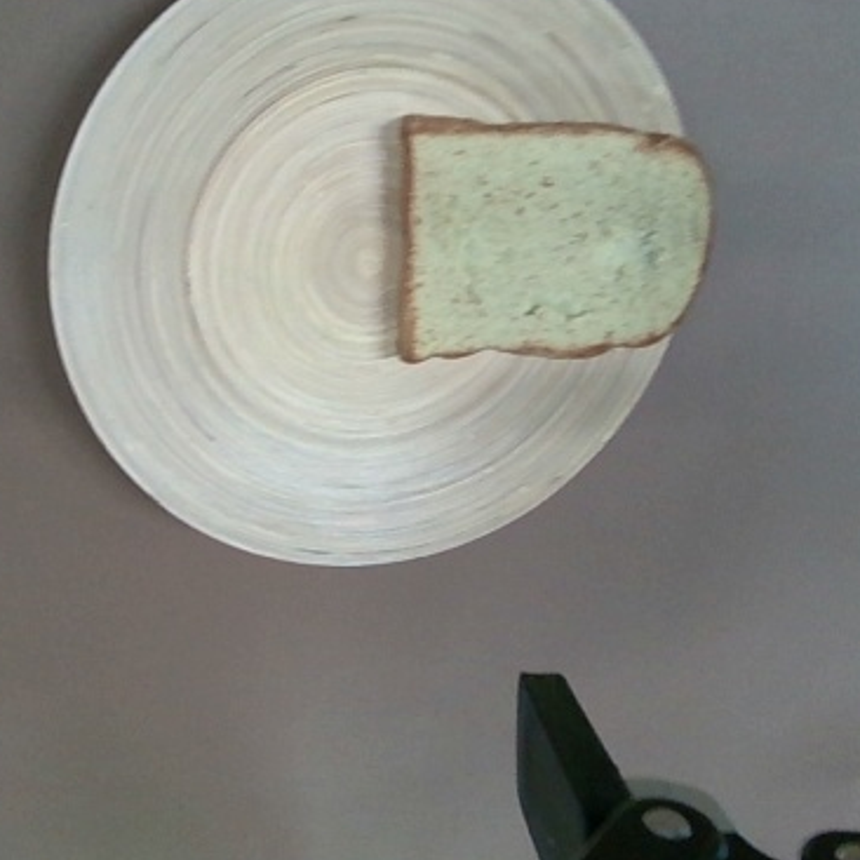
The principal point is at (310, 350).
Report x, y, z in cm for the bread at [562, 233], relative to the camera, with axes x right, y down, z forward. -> (11.7, -5.4, 42.1)
